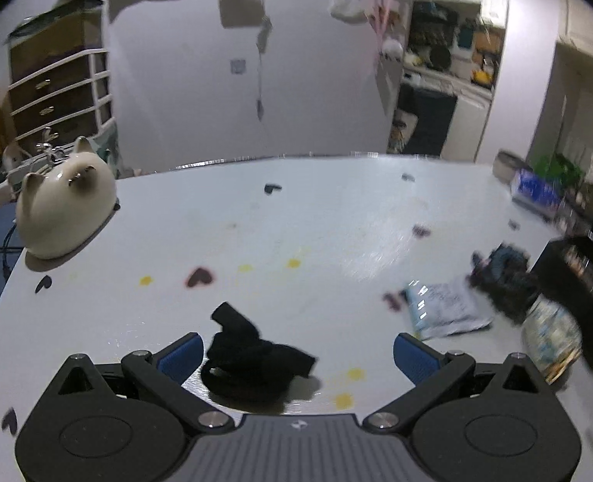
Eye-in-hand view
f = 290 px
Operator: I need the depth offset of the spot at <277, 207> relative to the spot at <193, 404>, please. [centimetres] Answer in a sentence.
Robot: The spot at <277, 207> is farther from the camera than the spot at <193, 404> by 33.4 centimeters.
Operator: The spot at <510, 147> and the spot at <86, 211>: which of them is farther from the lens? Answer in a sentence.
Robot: Of the spot at <510, 147> and the spot at <86, 211>, the more remote from the camera is the spot at <510, 147>.
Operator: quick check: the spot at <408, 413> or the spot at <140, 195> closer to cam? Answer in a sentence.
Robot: Comparing the spot at <408, 413> with the spot at <140, 195>, the nearer to the camera is the spot at <408, 413>.
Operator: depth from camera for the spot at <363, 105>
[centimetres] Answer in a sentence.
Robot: The z-distance from the camera to the spot at <363, 105> is 110.3 centimeters.
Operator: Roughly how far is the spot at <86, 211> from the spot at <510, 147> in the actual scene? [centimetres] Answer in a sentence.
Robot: As the crow flies, the spot at <86, 211> to the spot at <510, 147> is 218.8 centimeters.
